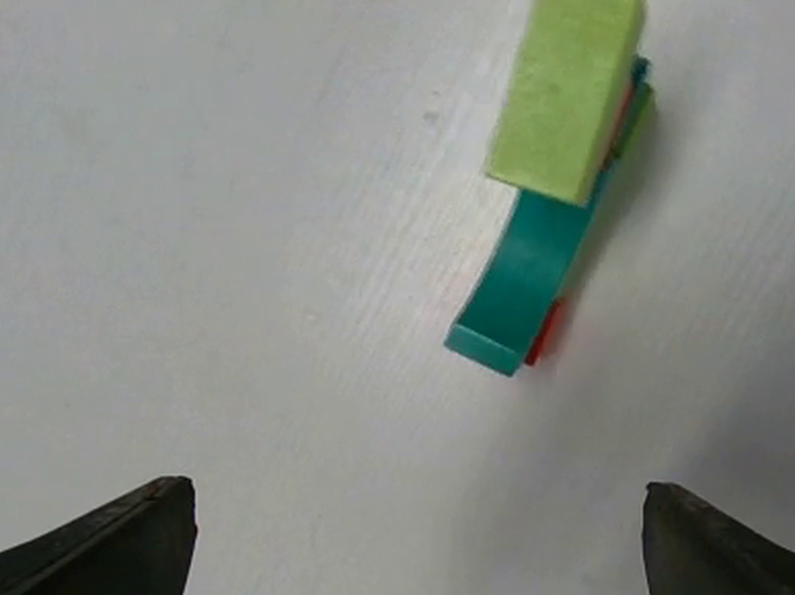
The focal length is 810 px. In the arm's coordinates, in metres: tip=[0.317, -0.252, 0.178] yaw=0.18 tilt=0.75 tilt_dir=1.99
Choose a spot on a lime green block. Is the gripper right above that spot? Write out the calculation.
Lime green block: pixel (584, 31)
Spot straight below the gripper: (524, 383)
Offset right in the image ≈ 0.026 m
Offset up in the image ≈ 0.098 m
Image right, in the arm's axes = (cos(yaw), sin(yaw)) = (cos(0.18), sin(0.18)) = (0.984, 0.179)
Image up, in the arm's axes = (-sin(yaw), cos(yaw)) = (-0.179, 0.984)
Move = offset right × image right + offset up × image up = 0.026 × (0.984, 0.179) + 0.098 × (-0.179, 0.984) = (0.008, 0.101) m
Target = tip + move = (0.317, -0.252) + (0.008, 0.101) = (0.325, -0.151) m
Distance to move = √(0.008² + 0.101²) = 0.101 m
Lined up (within 0.02 m)? 0.101 ≥ 0.02, so no
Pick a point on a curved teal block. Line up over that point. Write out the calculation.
Curved teal block: pixel (496, 329)
Spot straight below the gripper: (524, 383)
Offset right in the image ≈ -0.004 m
Offset up in the image ≈ 0.023 m
Image right, in the arm's axes = (cos(yaw), sin(yaw)) = (cos(0.18), sin(0.18)) = (0.984, 0.179)
Image up, in the arm's axes = (-sin(yaw), cos(yaw)) = (-0.179, 0.984)
Move = offset right × image right + offset up × image up = -0.004 × (0.984, 0.179) + 0.023 × (-0.179, 0.984) = (-0.008, 0.022) m
Target = tip + move = (0.317, -0.252) + (-0.008, 0.022) = (0.309, -0.230) m
Distance to move = √((-0.008)² + 0.022²) = 0.023 m
Lined up before moving (within 0.02 m)? 0.023 ≥ 0.02, so no
